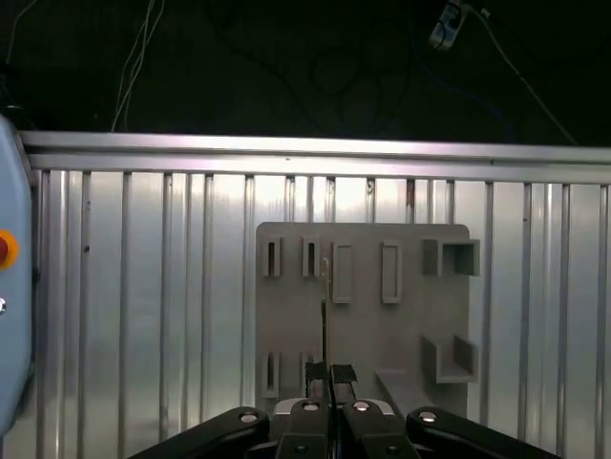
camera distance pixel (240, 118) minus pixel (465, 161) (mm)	821
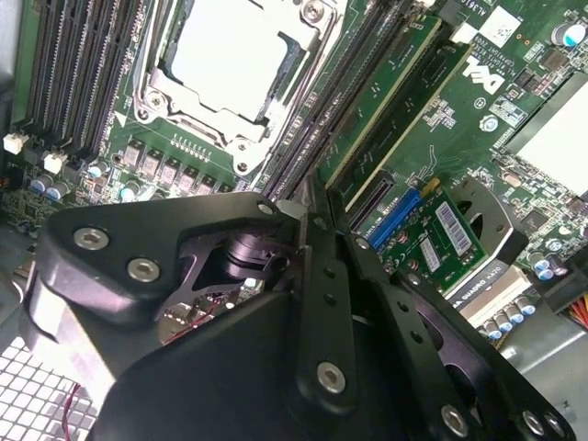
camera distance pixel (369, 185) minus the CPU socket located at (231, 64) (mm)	30
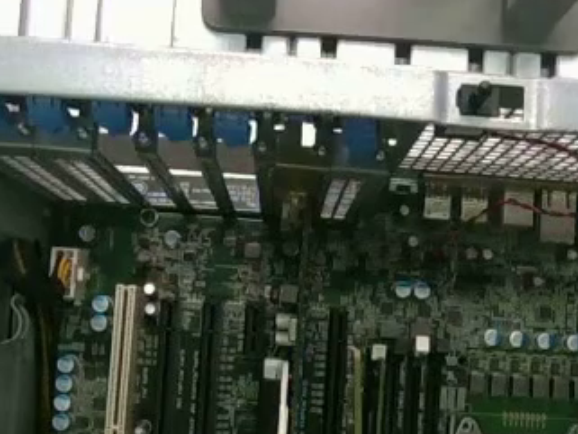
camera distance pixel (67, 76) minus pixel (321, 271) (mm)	-144
